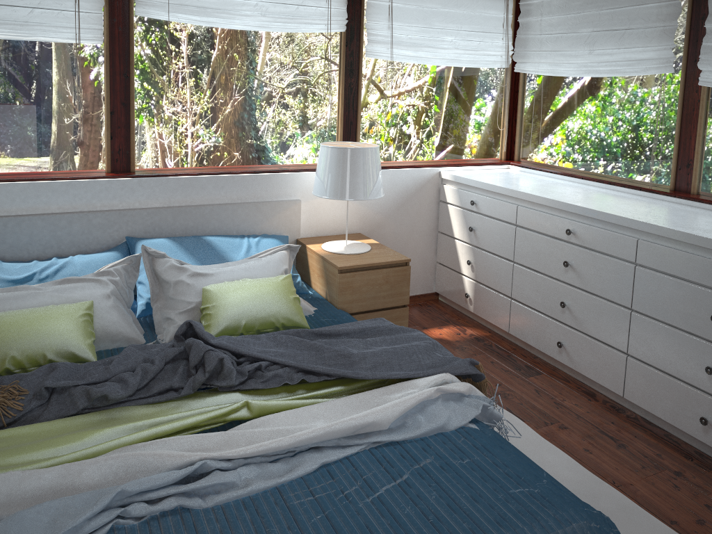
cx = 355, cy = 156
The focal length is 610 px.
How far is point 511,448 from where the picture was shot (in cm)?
194

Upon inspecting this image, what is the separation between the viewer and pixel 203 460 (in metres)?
1.67

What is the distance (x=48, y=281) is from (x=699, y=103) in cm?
327

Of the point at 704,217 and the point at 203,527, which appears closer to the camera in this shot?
the point at 203,527

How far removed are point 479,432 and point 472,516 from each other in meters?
0.41

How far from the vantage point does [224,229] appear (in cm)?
339

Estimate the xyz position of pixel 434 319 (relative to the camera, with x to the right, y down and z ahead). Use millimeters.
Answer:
(487, 1011, 3775)

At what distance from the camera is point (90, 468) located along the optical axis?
1.64m

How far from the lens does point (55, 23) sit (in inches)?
118

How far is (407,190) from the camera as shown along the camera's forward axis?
3939mm

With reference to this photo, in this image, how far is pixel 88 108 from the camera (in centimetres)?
316

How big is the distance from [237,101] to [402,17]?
1202 mm

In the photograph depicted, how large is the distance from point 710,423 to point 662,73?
5.74 feet

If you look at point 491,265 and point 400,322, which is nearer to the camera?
point 400,322

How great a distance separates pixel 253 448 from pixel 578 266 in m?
1.89

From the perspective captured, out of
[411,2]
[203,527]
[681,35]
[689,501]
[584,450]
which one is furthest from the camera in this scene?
[411,2]

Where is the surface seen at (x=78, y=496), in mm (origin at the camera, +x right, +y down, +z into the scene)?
(-706, 866, 1546)

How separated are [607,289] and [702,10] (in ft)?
5.04

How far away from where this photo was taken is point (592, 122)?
379cm

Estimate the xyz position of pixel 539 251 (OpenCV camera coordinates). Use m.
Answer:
(0.98, 0.50, 3.22)

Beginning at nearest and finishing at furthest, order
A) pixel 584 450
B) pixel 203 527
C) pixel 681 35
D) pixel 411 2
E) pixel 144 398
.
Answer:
1. pixel 203 527
2. pixel 144 398
3. pixel 584 450
4. pixel 681 35
5. pixel 411 2

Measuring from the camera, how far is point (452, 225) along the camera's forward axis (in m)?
3.92

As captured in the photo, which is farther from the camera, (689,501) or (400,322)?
(400,322)
